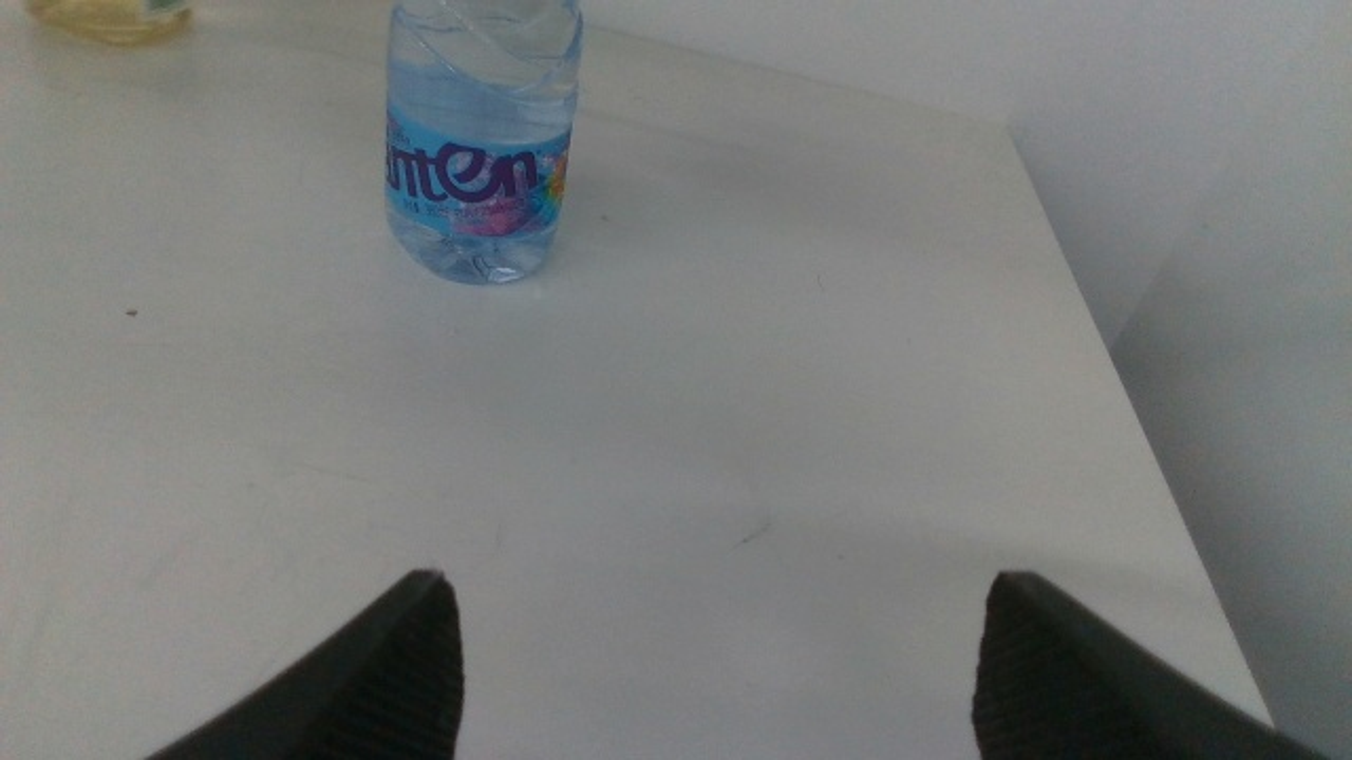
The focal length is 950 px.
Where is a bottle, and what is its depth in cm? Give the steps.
Pixel: (486, 53)
Edges: (387, 141), (569, 141)
Size in pixels = 569 - 387 = 182 px
Actual size: about 6.4 cm
Distance = focal length * actual size / size in pixels = 950 * 6.4 / 182 = 33.4 cm
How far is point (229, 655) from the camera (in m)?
0.238
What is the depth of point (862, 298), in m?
0.423
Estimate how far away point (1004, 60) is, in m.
0.586
